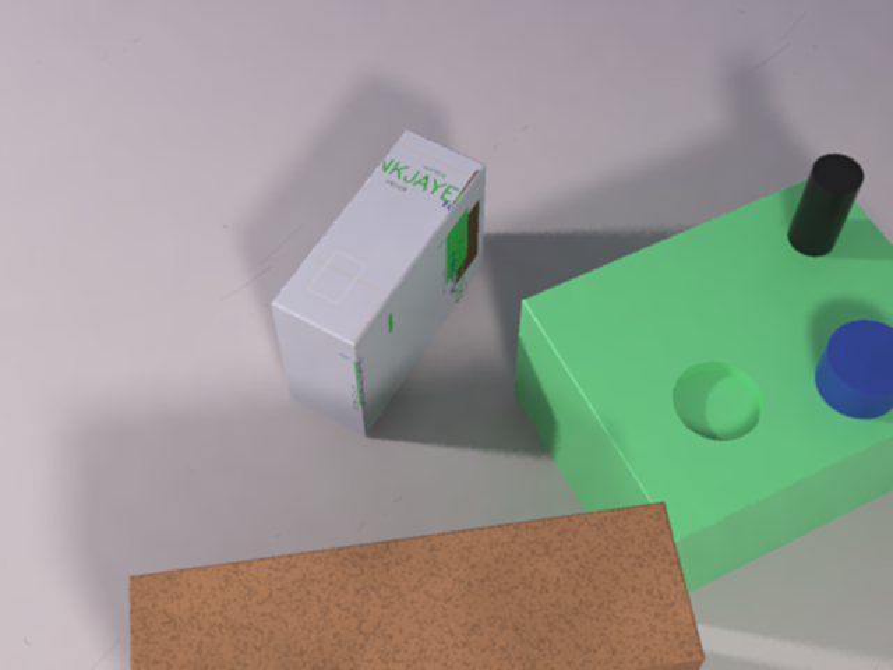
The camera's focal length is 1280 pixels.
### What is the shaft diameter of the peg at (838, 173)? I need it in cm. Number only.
1.7

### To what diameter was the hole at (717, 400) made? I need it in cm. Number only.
2.9

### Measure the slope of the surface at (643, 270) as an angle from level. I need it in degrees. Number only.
0

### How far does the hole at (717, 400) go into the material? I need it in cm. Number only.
0.6

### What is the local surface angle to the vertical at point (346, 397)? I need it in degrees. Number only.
0

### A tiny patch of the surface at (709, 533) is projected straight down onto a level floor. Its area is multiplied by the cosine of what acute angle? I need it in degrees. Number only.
90

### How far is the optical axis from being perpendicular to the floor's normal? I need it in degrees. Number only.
59

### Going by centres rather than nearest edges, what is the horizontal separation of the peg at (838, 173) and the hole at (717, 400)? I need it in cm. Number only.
7.6

